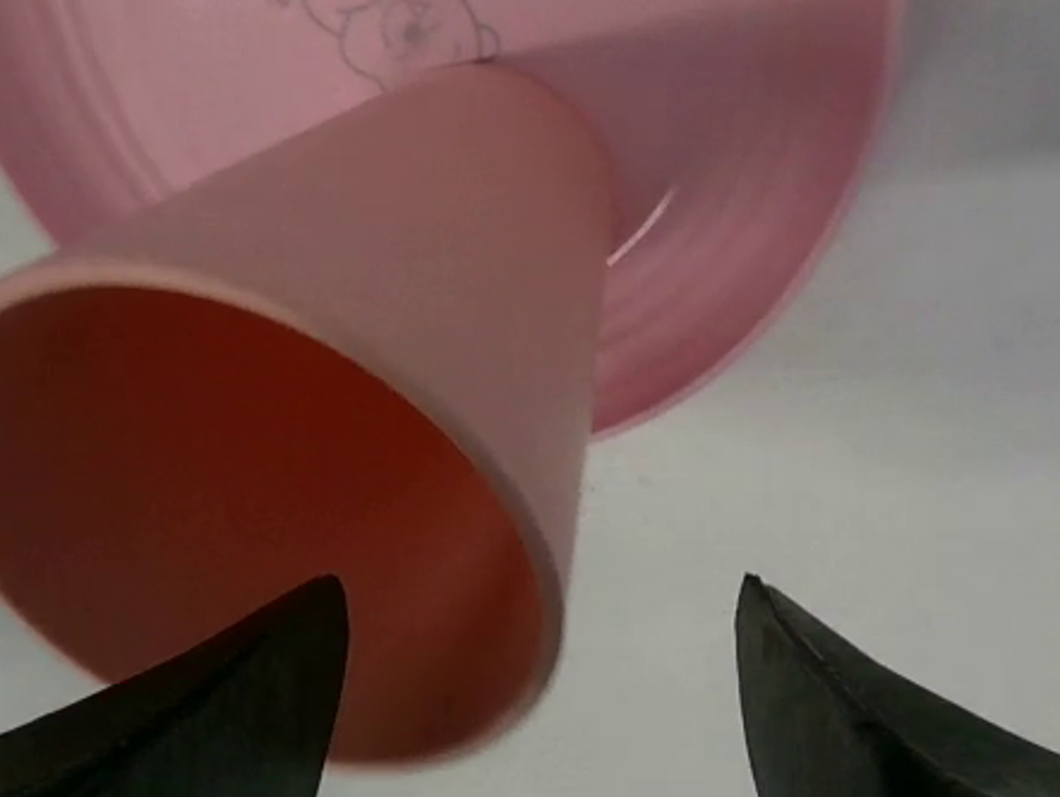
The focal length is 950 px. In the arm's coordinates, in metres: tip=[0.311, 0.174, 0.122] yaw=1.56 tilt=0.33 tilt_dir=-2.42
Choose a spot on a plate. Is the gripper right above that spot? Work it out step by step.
Plate: pixel (128, 54)
Spot straight below the gripper: (534, 604)
Gap right in the image ≈ -0.121 m
Gap up in the image ≈ 0.057 m
Image right, in the arm's axes = (cos(yaw), sin(yaw)) = (cos(1.56), sin(1.56)) = (0.011, 1.000)
Image up, in the arm's axes = (-sin(yaw), cos(yaw)) = (-1.000, 0.011)
Move = gap right * image right + gap up * image up = -0.121 * (0.011, 1.000) + 0.057 * (-1.000, 0.011) = (-0.058, -0.120) m
Goal = tip + move = (0.311, 0.174) + (-0.058, -0.120) = (0.253, 0.054) m
Length of the move = sqrt((-0.058)^2 + (-0.120)^2) = 0.133 m
Lined up (within 0.02 m)? 0.133 >= 0.02, so no
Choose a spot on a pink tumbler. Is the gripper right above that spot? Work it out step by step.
Pink tumbler: pixel (197, 334)
Spot straight below the gripper: (534, 604)
Gap right in the image ≈ -0.065 m
Gap up in the image ≈ 0.028 m
Image right, in the arm's axes = (cos(yaw), sin(yaw)) = (cos(1.56), sin(1.56)) = (0.011, 1.000)
Image up, in the arm's axes = (-sin(yaw), cos(yaw)) = (-1.000, 0.011)
Move = gap right * image right + gap up * image up = -0.065 * (0.011, 1.000) + 0.028 * (-1.000, 0.011) = (-0.029, -0.065) m
Goal = tip + move = (0.311, 0.174) + (-0.029, -0.065) = (0.282, 0.109) m
Length of the move = sqrt((-0.029)^2 + (-0.065)^2) = 0.071 m
Lined up (within 0.02 m)? 0.071 >= 0.02, so no
